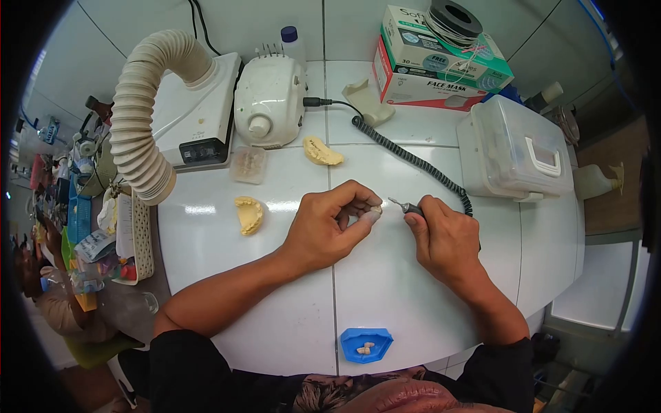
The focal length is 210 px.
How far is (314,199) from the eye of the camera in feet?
0.773

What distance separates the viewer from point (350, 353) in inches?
10.90

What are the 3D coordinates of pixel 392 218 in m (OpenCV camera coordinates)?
(0.091, 0.029, 0.319)

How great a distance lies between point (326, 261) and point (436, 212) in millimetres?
154

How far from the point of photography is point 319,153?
12.21 inches

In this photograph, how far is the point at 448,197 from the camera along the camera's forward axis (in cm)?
31.7

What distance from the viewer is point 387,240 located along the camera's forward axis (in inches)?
12.20

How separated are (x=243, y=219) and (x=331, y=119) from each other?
8.40 inches

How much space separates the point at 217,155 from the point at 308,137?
5.58 inches

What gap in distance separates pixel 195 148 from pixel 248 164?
91mm

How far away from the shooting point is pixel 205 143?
260mm

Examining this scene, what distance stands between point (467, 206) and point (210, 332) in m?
0.457

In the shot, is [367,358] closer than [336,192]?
No

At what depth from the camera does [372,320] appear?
0.290 m

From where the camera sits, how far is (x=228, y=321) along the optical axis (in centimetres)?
24.8

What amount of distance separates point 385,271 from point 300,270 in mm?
133

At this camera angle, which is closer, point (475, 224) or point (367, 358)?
point (475, 224)

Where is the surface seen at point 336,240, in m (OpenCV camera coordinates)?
(0.004, 0.047, 0.242)

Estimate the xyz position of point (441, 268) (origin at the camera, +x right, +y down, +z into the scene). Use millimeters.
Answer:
(140, 88, 238)

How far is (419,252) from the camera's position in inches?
10.40
